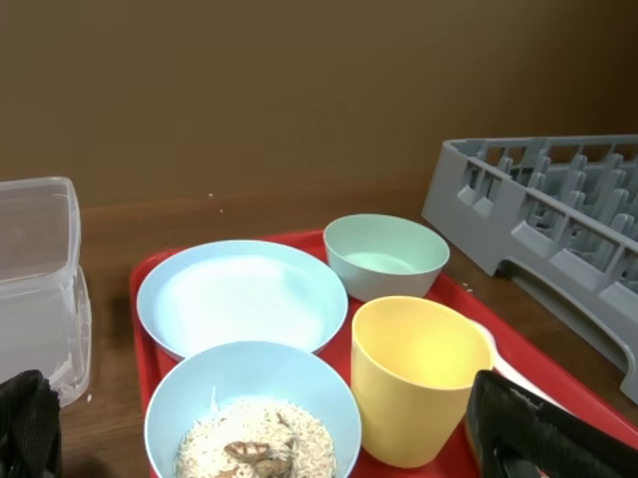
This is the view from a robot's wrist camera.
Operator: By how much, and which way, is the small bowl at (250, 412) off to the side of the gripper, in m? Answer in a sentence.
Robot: The left/right gap between the gripper fingers and the small bowl at (250, 412) measures 0.007 m left.
